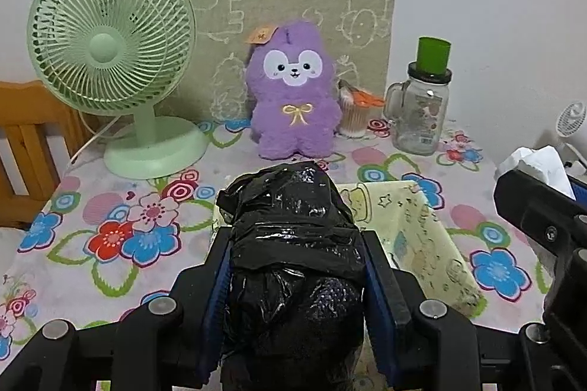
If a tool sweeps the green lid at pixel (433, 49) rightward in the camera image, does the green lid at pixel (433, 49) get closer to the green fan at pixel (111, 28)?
no
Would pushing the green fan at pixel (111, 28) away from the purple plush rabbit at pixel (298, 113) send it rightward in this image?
no
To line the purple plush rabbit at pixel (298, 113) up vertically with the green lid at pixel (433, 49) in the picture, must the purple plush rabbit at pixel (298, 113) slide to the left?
no
